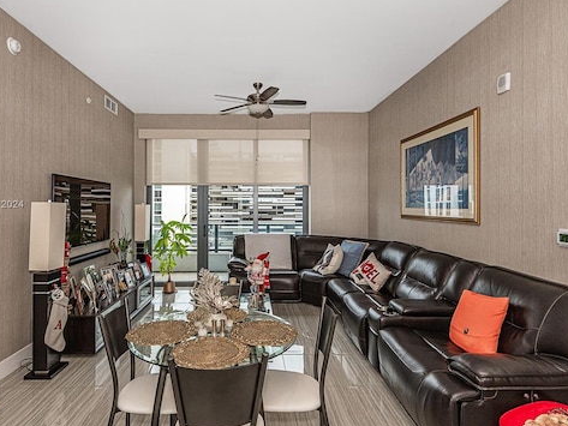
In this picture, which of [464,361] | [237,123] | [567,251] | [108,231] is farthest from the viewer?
[237,123]

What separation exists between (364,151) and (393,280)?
2.79 metres

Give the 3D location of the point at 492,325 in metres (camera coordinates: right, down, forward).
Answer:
(1.34, 0.73, 2.70)

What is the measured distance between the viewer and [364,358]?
3.84 m

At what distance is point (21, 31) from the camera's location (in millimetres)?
3248

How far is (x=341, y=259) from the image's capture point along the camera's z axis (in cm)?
578

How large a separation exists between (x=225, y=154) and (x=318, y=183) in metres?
1.66

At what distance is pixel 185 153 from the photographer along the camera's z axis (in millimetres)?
6660

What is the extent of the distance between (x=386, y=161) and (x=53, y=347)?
4.77m

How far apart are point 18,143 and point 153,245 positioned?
3.76 metres

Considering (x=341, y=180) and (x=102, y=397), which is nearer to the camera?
(x=102, y=397)

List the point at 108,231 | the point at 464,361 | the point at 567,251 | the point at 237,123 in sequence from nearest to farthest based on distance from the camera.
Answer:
the point at 464,361, the point at 567,251, the point at 108,231, the point at 237,123

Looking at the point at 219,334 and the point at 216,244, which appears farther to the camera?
the point at 216,244

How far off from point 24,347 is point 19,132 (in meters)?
1.91

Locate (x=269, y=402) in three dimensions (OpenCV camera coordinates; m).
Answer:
(-0.08, 1.00, 2.11)

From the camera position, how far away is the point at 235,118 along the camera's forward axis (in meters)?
6.64

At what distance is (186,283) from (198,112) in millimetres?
2931

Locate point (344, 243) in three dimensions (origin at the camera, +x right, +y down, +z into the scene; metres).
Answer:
(0.88, 0.44, 6.03)

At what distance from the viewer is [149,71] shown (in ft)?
14.8

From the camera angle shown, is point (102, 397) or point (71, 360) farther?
point (71, 360)

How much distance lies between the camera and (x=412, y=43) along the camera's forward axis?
3899mm

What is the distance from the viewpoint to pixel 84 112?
4.60 meters

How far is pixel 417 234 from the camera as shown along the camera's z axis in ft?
16.2
